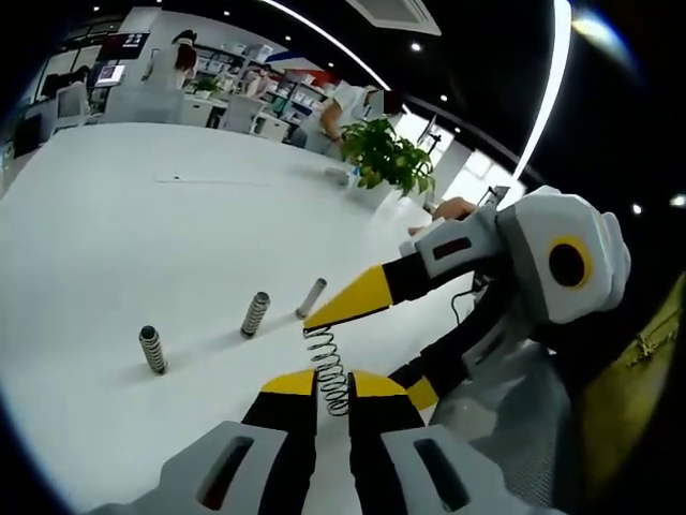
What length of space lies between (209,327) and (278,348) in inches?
2.89

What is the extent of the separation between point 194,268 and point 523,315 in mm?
318

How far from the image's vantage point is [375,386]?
0.283 feet

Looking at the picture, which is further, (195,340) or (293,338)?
(293,338)

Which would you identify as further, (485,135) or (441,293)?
(485,135)

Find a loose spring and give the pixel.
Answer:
(325, 359)

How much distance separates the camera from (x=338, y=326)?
11.24 inches

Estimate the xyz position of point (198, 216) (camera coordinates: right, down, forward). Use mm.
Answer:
(-221, -81, 306)

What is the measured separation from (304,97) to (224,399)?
19.459 ft

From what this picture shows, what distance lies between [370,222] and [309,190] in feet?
0.712

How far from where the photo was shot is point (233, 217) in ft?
1.154

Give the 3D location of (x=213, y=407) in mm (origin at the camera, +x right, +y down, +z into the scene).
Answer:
(-100, 113, 137)

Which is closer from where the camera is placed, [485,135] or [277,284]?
[277,284]

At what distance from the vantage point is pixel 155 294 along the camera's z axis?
0.177 metres

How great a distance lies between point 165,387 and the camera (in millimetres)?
123

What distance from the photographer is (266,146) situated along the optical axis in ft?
2.957

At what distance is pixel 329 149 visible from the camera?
1.408 meters

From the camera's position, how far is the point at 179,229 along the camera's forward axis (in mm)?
262
